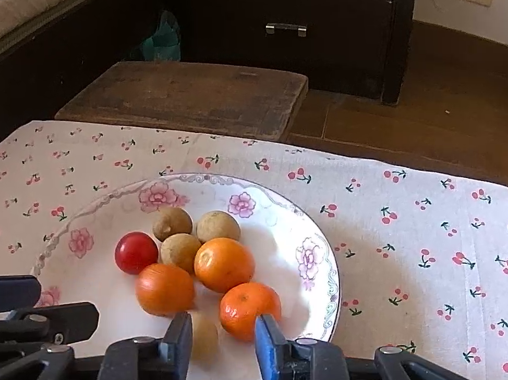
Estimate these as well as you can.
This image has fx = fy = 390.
Suppose the planner flips the frame vertically. Which side, right or left, holds the orange at <165, 290>? Answer in JSON. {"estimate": "left"}
Is it false that the orange at <165, 290> sits left of the photo's centre? Answer in JSON. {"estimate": "no"}
